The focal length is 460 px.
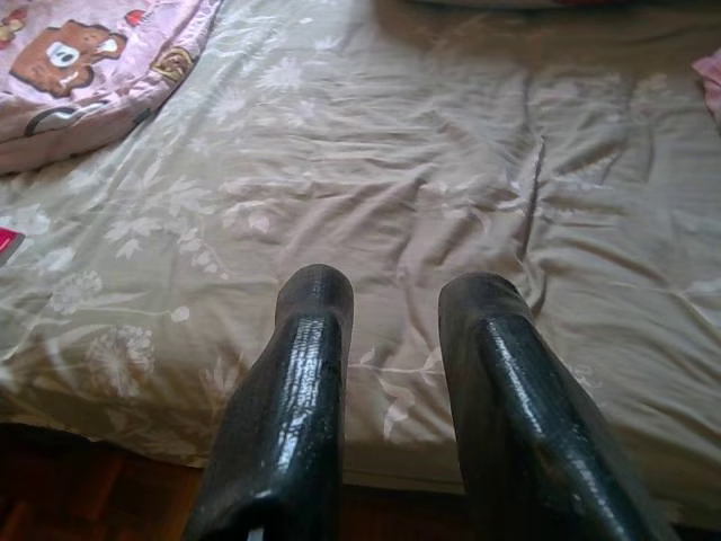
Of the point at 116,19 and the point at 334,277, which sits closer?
the point at 334,277

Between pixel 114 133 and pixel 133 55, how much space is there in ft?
0.601

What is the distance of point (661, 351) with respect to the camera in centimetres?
41.5

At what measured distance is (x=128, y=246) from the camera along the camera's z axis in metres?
0.579

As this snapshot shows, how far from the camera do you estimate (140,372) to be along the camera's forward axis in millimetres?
497

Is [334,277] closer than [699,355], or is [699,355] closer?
[334,277]

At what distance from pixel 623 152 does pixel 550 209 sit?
13.9 centimetres

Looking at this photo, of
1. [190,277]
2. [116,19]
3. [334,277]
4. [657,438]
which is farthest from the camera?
[116,19]

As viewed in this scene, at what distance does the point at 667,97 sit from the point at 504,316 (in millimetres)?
702

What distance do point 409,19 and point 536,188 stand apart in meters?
0.438

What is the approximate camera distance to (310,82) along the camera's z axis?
2.366 ft

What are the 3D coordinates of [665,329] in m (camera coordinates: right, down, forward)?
(0.290, 0.058, 0.425)

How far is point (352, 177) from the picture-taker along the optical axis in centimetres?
59.1

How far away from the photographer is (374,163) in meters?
0.601

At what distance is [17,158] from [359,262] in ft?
1.826

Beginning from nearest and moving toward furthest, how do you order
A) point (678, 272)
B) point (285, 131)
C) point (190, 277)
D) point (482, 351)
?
point (482, 351)
point (678, 272)
point (190, 277)
point (285, 131)

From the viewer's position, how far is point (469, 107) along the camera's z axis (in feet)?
2.107

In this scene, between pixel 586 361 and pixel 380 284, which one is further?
pixel 380 284

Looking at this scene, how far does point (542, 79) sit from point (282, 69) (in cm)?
41.3

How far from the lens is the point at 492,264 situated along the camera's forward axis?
492 mm

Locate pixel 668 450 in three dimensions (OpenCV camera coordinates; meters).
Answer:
(0.266, 0.157, 0.385)

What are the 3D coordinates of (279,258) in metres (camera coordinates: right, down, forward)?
(-0.098, -0.013, 0.538)

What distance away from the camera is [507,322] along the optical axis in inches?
2.83
